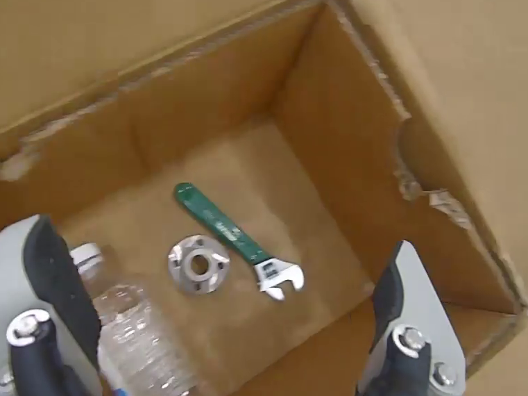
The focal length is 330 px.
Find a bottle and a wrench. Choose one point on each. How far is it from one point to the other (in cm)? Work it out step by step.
Bottle: at (143, 343), depth ≈ 30.5 cm
Wrench: at (230, 240), depth ≈ 32.2 cm
Offset across the image ≈ 12.4 cm
Depth offset = 32.2 − 30.5 = 1.7 cm
Total distance = √(offset across the image² + depth offset²) = √(12.4² + 1.7²) = 12.5 cm
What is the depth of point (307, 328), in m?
0.33
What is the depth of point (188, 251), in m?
0.31
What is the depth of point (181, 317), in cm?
31.7
